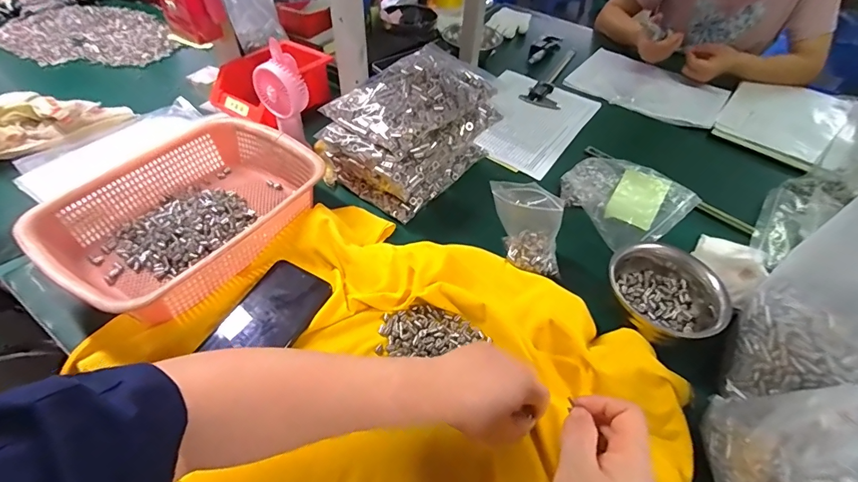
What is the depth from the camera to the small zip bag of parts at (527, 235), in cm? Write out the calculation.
Edge pixels: (534, 181), (534, 273)
Actual size across the line of sight: about 11.1 cm
Apparent size = 273 - 181 = 92 px
Focal length: about 410 px
Distance from the camera = focal length * actual size / apparent size = 410 * 11.1 / 92 = 49.5 cm
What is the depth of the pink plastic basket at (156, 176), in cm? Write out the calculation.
Edge pixels: (58, 285), (317, 154)
Actual size across the line of sight: about 35.8 cm
Apparent size = sqrt((317 - 58)^2 + (285 - 154)^2) = 290 px
Distance from the camera = focal length * actual size / apparent size = 410 * 35.8 / 290 = 50.6 cm
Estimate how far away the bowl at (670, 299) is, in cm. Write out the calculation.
Edge pixels: (613, 292), (728, 292)
Actual size across the line of sight: about 13.0 cm
Apparent size = 728 - 613 = 115 px
Distance from the camera = focal length * actual size / apparent size = 410 * 13.0 / 115 = 46.3 cm
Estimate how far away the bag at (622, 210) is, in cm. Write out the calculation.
Edge pixels: (585, 158), (661, 237)
Actual size across the line of sight: about 16.2 cm
Apparent size = sqrt((661 - 585)^2 + (237 - 158)^2) = 110 px
Distance from the camera = focal length * actual size / apparent size = 410 * 16.2 / 110 = 60.4 cm
